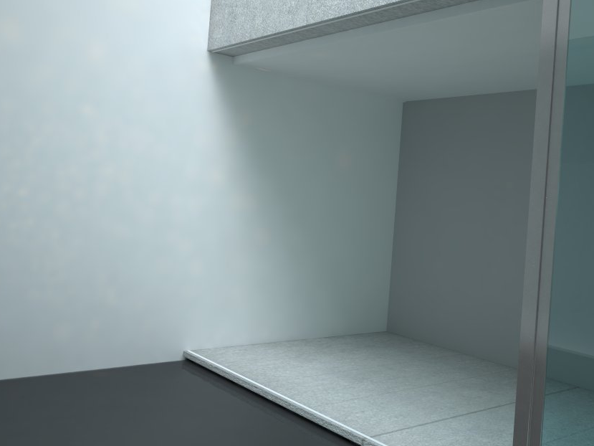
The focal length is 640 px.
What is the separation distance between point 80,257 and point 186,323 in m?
0.89

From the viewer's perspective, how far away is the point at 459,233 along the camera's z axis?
506 centimetres

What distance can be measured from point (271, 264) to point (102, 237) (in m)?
1.35

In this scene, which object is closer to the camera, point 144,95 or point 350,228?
point 144,95

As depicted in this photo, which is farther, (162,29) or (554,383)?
(162,29)

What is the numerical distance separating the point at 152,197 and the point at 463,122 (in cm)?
253

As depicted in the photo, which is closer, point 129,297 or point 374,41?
point 374,41

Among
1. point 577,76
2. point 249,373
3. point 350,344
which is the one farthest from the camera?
point 350,344

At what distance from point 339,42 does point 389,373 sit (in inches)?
84.0

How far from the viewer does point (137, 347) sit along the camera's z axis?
411 cm

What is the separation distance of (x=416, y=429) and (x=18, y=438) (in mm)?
1860

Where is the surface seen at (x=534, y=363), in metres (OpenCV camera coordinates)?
(0.87, 0.51, 2.42)

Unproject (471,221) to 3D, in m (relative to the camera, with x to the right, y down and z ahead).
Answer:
(1.35, -0.02, 4.98)

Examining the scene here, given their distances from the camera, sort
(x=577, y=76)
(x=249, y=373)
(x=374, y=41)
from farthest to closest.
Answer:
(x=249, y=373) → (x=374, y=41) → (x=577, y=76)

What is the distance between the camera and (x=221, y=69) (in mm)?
4336

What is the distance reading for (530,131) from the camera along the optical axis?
15.1 ft

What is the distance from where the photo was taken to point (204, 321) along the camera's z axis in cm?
442

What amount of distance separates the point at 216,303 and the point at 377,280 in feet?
5.32

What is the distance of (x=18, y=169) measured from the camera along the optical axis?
3544mm

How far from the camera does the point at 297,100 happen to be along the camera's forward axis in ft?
15.7

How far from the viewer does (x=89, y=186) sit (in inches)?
150

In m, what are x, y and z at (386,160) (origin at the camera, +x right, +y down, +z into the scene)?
(0.77, -0.53, 5.46)

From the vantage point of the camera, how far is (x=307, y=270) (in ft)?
16.4
